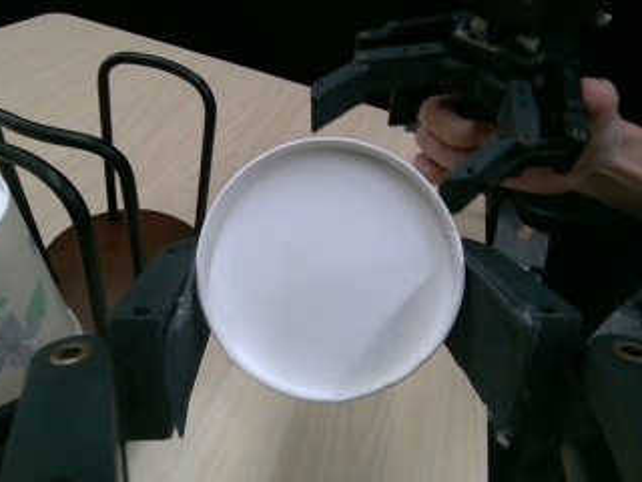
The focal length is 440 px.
**How wide do my fingers need to spread to hold the paper cup at <332, 252> (millimetres)? Format: JSON**
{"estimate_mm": 51}

**Give me the depth of the paper cup at <332, 252>. In millimetres, please. Format: JSON**
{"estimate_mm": 86}

